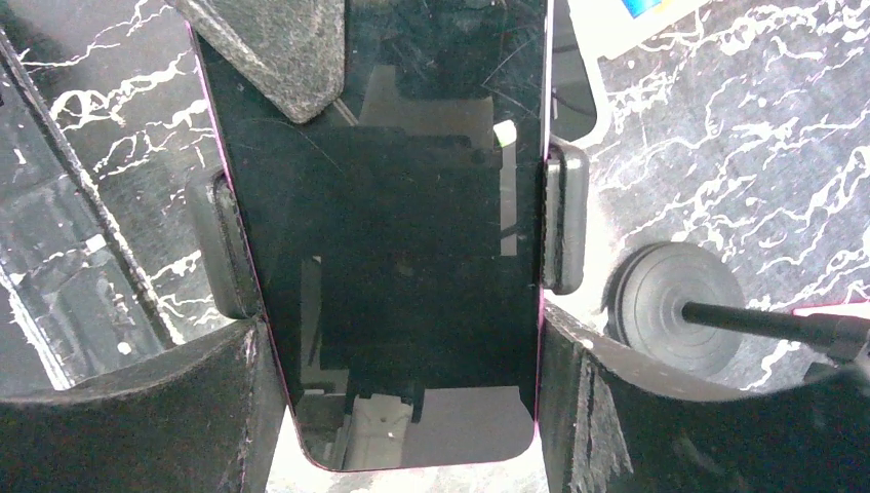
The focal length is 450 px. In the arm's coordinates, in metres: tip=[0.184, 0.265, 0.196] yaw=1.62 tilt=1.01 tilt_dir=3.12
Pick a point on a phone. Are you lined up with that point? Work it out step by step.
Phone: at (388, 190)
Going straight down, the gripper lands at: (412, 303)
Error right in the image ~ -0.009 m
Error up in the image ~ 0.024 m
Image right, in the arm's axes = (cos(yaw), sin(yaw)) = (cos(1.62), sin(1.62)) = (-0.049, 0.999)
Image up, in the arm's axes = (-sin(yaw), cos(yaw)) = (-0.999, -0.049)
Move = error right * image right + error up * image up = -0.009 * (-0.049, 0.999) + 0.024 * (-0.999, -0.049) = (-0.024, -0.010) m
Goal = tip + move = (0.184, 0.265) + (-0.024, -0.010) = (0.160, 0.255) m
Length of the move = sqrt((-0.024)**2 + (-0.010)**2) = 0.026 m
Lined up (within 0.02 m)? 0.026 >= 0.02, so no
